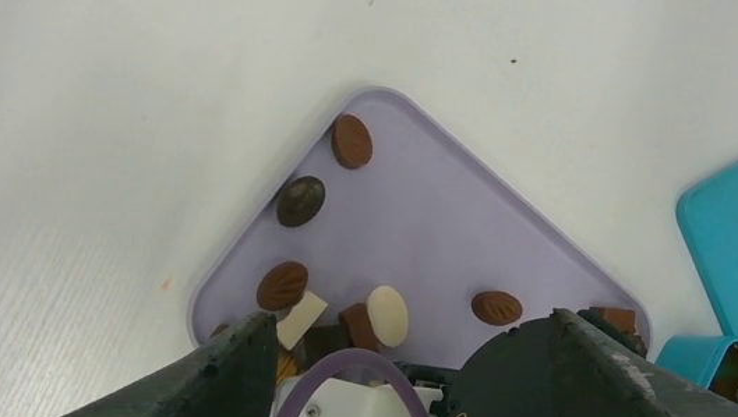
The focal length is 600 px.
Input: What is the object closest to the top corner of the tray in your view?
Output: It is a brown oval piece that looks like a milk chocolate.
Input: Need depth of the tray seen at (431, 225) from the camera. Reply in plain English.
Output: Along the camera's viewing axis, the tray seen at (431, 225) is 42.8 centimetres out.
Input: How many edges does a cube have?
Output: Twelve edges
Input: At what distance from the camera does the surface at (158, 350) appear? Reply in plain English.
Output: The surface at (158, 350) lies at roughly 35.6 centimetres from the camera.
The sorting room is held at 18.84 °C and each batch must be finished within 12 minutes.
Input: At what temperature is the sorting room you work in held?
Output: 18.84 °C
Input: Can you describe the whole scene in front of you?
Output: I'm looking down at a shallow tray on a pale surface, with assorted brown, dark and cream pieces that look like chocolates scattered in it. Parts of my gripper cover the bottom of the view. Some blue items are partly visible at the right edge.
Input: depth from camera for the chocolate seen at (300, 201)
Reply in plain English.
Output: From the viewpoint of this photo, the chocolate seen at (300, 201) is 38.1 centimetres away.
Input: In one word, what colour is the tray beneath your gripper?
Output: Lavender
Input: Range to the box seen at (723, 370)? Reply in plain English.
Output: The camera is separated from the box seen at (723, 370) by 44.0 centimetres.
